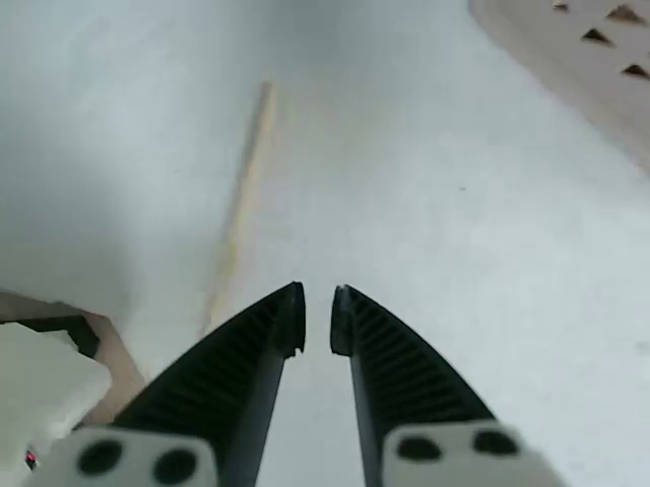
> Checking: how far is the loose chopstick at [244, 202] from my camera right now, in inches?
6.9 in
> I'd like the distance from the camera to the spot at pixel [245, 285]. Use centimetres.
17.5 cm
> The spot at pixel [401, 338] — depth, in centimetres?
11.2 cm
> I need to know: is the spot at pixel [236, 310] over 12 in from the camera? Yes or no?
no
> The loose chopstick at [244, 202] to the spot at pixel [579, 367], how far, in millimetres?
138 mm
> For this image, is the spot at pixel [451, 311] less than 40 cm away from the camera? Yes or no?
yes
